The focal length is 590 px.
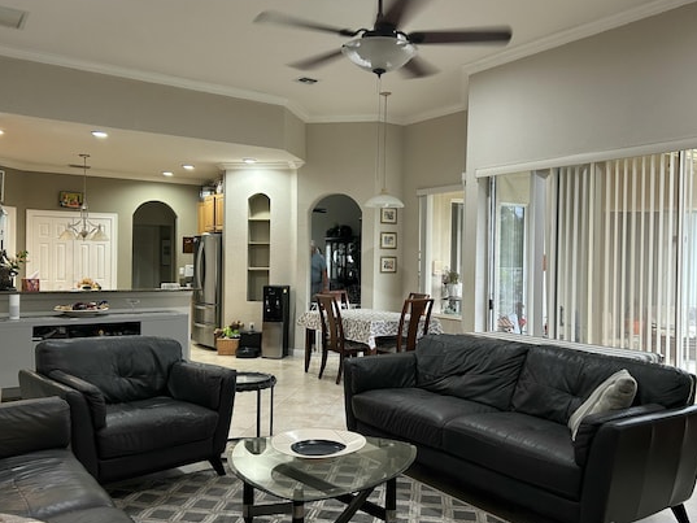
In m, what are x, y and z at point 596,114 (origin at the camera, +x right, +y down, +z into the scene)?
(1.94, -1.15, 4.64)

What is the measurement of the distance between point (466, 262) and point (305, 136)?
3.29m

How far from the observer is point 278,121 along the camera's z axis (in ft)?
23.1

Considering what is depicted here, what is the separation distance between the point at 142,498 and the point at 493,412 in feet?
6.83

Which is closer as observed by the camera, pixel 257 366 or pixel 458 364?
pixel 458 364

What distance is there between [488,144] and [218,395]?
3400mm

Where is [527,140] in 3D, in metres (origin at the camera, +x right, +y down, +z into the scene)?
(1.55, -1.04, 5.14)

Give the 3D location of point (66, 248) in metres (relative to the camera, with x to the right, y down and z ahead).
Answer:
(-4.51, -0.21, 9.50)

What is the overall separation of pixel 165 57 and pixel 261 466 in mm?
4338

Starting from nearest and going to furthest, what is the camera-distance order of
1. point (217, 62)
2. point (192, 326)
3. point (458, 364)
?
1. point (458, 364)
2. point (217, 62)
3. point (192, 326)

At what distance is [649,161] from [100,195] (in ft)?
27.0

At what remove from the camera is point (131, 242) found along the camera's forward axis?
10.1 m

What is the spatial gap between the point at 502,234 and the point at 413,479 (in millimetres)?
2645

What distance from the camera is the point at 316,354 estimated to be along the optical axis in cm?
823

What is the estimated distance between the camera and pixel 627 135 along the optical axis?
4427 mm

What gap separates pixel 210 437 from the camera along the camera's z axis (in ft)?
11.6

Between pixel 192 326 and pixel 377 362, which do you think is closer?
pixel 377 362

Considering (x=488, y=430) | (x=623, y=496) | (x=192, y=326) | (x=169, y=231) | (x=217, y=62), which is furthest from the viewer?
(x=169, y=231)

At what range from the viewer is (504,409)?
3670 mm

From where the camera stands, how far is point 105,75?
19.5ft

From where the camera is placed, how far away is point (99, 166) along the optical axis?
29.8 feet

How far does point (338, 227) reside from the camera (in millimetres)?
10903

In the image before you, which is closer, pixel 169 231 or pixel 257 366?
pixel 257 366
